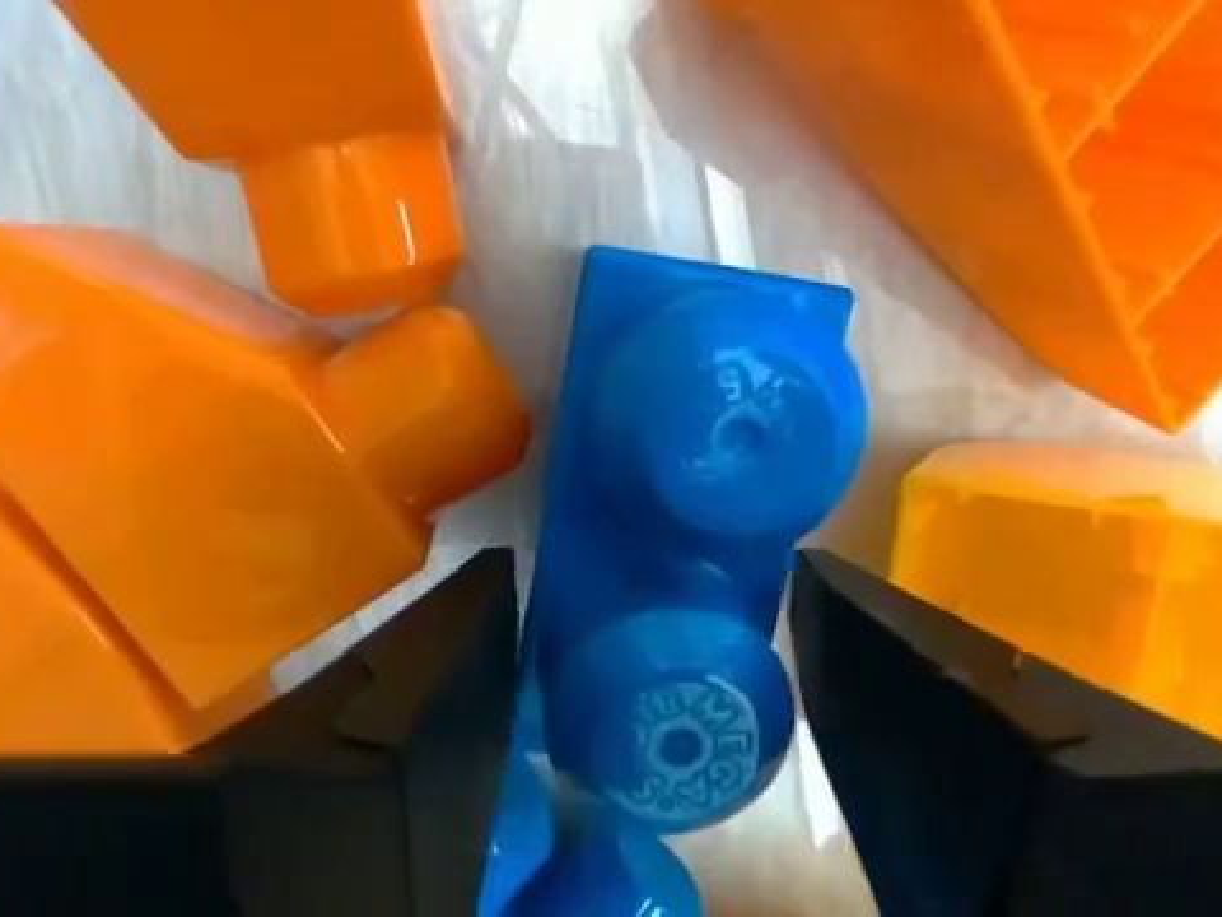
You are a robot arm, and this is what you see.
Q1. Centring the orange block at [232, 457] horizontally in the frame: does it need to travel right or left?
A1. right

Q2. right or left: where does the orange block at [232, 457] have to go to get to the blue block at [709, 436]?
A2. right

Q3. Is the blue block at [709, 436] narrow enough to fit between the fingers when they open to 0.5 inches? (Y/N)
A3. N

